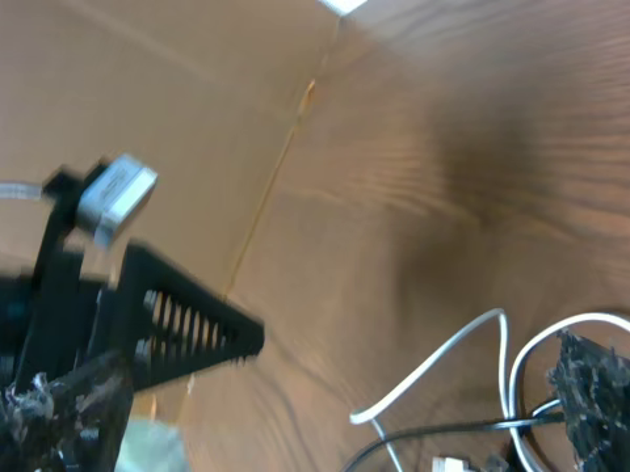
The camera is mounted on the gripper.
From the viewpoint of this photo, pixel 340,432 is 369mm away.
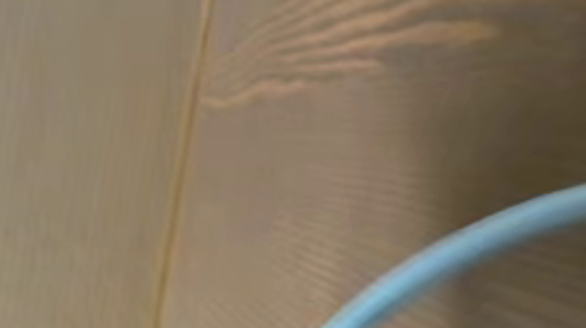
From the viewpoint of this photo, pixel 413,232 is 224mm away.
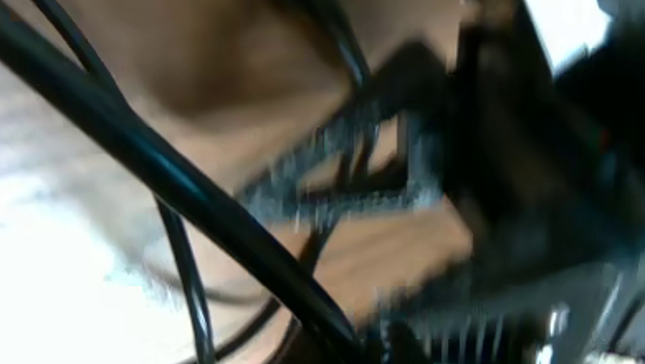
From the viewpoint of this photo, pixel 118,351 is 210mm away.
